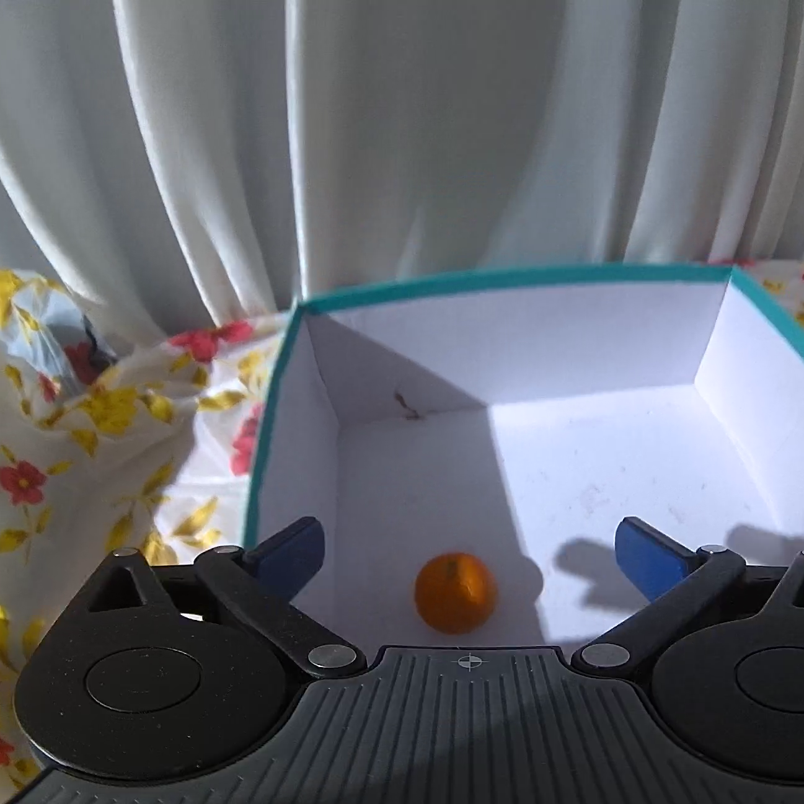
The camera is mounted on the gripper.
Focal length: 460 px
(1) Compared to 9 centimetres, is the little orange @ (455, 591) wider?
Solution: No.
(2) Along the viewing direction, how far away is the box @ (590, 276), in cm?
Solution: Maybe 26.7 centimetres.
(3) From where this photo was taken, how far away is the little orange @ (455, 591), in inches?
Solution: It's roughly 8.2 inches from the lens.
